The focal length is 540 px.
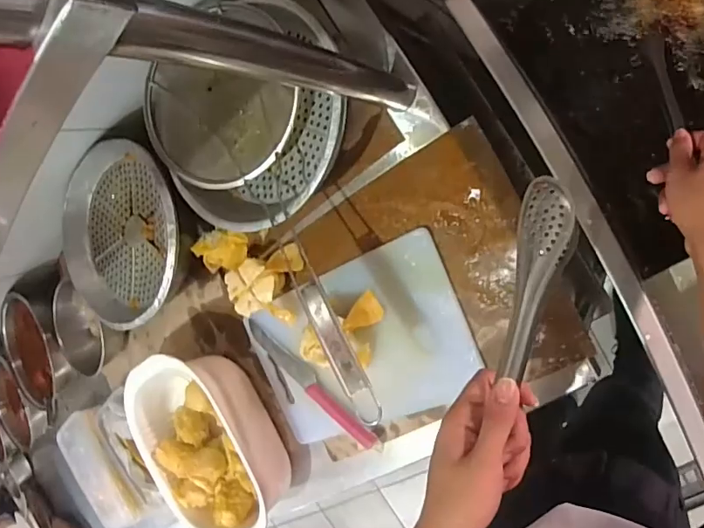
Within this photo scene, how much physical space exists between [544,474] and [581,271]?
0.438 m

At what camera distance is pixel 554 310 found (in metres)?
0.517

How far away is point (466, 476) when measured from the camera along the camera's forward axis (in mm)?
352

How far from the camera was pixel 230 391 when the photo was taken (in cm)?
66.9

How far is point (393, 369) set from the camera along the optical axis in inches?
23.69

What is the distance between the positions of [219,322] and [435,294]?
0.331m

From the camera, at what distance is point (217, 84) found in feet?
2.073

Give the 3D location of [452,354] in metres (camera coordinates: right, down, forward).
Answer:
(0.109, 0.099, 0.574)

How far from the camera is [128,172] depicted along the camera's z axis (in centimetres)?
72.3

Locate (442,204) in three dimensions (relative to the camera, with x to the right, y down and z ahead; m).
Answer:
(0.095, -0.064, 0.565)

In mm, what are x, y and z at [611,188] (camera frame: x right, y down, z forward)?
(304, -97, 582)

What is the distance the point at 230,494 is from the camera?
0.692m

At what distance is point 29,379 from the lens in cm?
95.2

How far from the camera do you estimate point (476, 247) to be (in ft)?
1.812
